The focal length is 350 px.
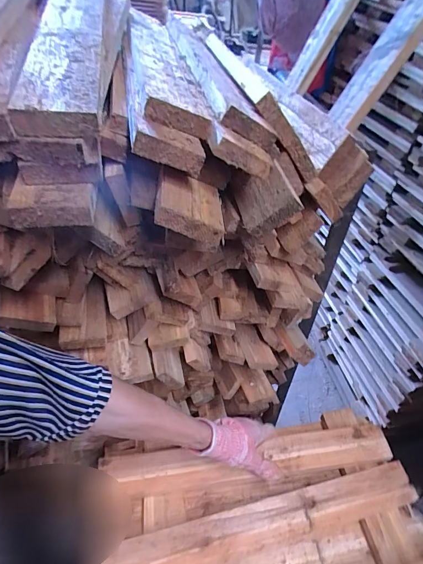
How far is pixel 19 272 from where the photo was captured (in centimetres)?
39.8

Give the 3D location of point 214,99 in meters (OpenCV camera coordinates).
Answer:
(0.006, -0.188, 0.396)

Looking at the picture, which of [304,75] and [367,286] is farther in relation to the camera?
[367,286]

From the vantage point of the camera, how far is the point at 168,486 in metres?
0.502

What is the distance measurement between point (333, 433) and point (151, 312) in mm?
384

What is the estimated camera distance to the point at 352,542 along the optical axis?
477 millimetres

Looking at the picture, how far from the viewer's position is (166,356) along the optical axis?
0.556 metres

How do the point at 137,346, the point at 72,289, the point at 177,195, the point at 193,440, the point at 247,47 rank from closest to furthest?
the point at 177,195 < the point at 193,440 < the point at 72,289 < the point at 137,346 < the point at 247,47

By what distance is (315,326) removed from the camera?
65.11 inches

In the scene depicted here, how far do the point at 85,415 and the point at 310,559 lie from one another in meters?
0.408

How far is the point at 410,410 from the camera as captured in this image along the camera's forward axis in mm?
1209

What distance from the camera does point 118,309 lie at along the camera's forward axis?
20.03 inches

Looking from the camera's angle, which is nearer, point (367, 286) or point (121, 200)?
point (121, 200)

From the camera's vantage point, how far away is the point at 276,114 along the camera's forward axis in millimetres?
406

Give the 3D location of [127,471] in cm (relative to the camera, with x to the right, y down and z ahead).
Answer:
(-12.9, 29.7, 51.8)

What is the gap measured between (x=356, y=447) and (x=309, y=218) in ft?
1.316

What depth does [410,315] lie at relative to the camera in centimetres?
113.8

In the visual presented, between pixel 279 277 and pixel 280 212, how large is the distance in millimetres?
169

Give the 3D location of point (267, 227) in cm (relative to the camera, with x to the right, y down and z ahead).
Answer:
(6.4, -5.8, 39.1)

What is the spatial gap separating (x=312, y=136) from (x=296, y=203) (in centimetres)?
18.9

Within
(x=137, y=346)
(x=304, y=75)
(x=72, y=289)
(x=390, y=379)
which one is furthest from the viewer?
(x=390, y=379)

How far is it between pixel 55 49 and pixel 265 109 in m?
0.211

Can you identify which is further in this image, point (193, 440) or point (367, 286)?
point (367, 286)
